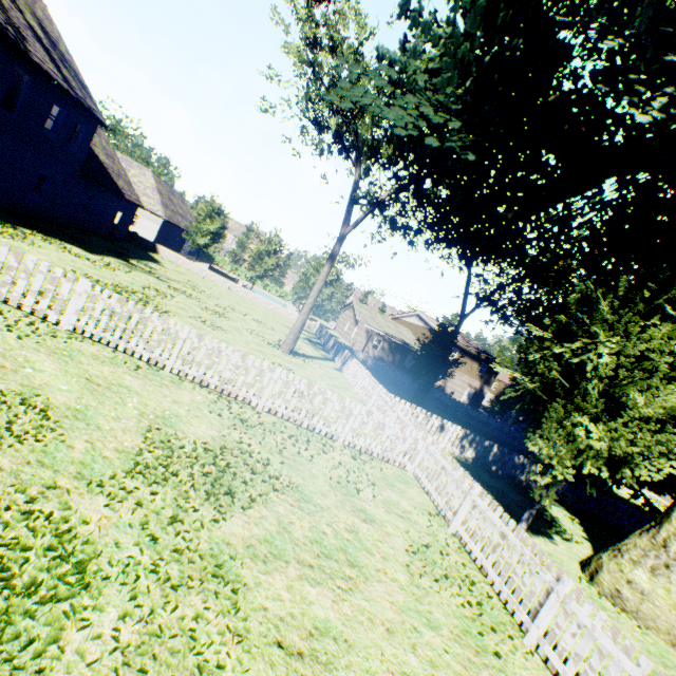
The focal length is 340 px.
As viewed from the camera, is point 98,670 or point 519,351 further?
point 519,351

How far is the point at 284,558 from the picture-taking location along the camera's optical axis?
4.69 metres

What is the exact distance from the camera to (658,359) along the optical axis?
7.91 meters

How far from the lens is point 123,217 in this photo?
29297mm

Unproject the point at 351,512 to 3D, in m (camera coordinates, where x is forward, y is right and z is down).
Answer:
(6.60, 0.26, 3.41)

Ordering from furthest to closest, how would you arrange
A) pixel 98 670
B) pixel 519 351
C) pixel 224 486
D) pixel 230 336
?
1. pixel 230 336
2. pixel 519 351
3. pixel 224 486
4. pixel 98 670

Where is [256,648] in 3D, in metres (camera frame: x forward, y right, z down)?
(3.40, -0.82, 3.12)

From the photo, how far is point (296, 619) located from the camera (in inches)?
154

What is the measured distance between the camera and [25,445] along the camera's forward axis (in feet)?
14.3

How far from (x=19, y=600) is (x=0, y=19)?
21.4m

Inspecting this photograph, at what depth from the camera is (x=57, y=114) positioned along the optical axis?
20.6 meters

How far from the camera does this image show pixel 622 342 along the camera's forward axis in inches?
332

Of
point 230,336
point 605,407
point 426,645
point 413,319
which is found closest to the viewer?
point 426,645

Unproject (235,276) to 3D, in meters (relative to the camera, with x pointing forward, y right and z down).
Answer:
(63.66, -19.40, -11.64)

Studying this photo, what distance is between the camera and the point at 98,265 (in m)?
16.0

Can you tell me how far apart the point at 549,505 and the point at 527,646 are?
3.69m

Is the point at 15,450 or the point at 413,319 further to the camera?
the point at 413,319

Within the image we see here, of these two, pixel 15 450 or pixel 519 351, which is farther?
pixel 519 351

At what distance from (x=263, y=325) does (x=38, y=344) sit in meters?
16.8

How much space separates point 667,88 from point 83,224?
30.9 m

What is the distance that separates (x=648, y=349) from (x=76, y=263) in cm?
1988

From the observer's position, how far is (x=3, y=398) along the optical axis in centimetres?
493

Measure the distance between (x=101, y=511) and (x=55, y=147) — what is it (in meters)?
23.3
